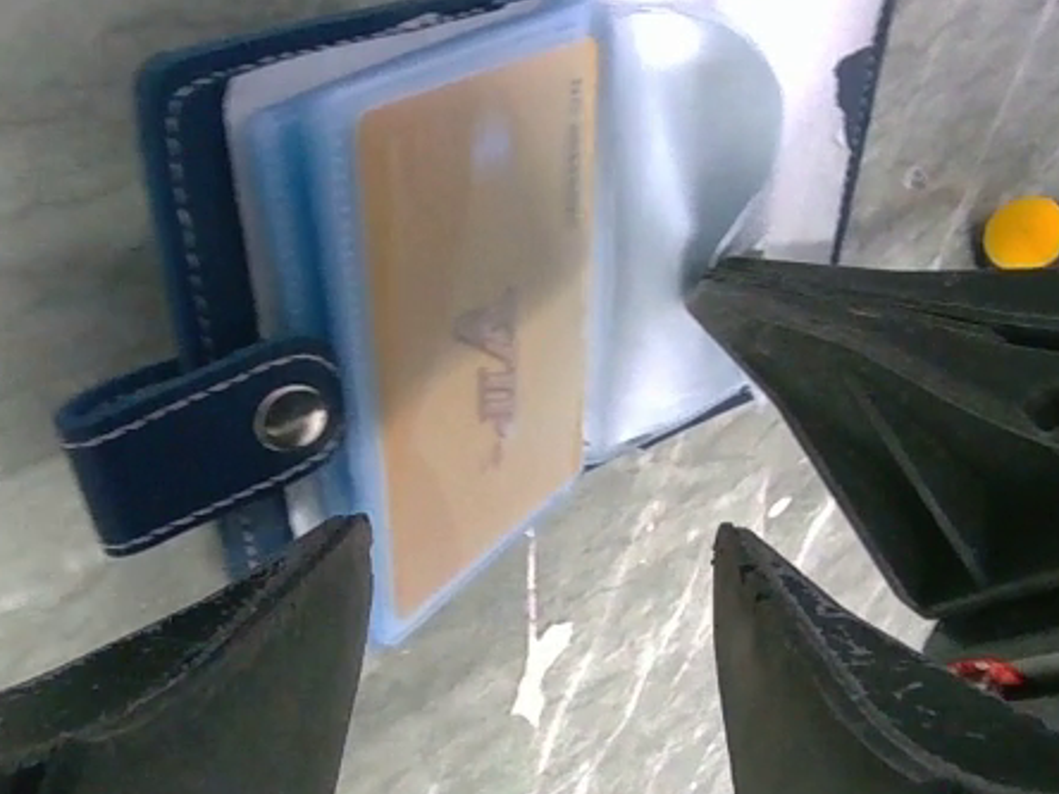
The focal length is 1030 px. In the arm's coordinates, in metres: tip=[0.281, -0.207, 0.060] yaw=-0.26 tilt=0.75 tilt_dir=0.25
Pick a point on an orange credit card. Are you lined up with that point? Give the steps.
Orange credit card: at (475, 163)
Going straight down, the gripper lands at: (434, 455)
Error right in the image ≈ 0.013 m
Error up in the image ≈ 0.045 m
Image right, in the arm's axes = (cos(yaw), sin(yaw)) = (cos(-0.26), sin(-0.26)) = (0.966, -0.257)
Image up, in the arm's axes = (-sin(yaw), cos(yaw)) = (0.257, 0.966)
Move = error right × image right + error up × image up = 0.013 × (0.966, -0.257) + 0.045 × (0.257, 0.966) = (0.024, 0.040) m
New position = tip + move = (0.281, -0.207) + (0.024, 0.040) = (0.305, -0.167) m
Length of the move = √(0.024² + 0.040²) = 0.047 m
Lined up (within 0.02 m)? 0.047 ≥ 0.02, so no
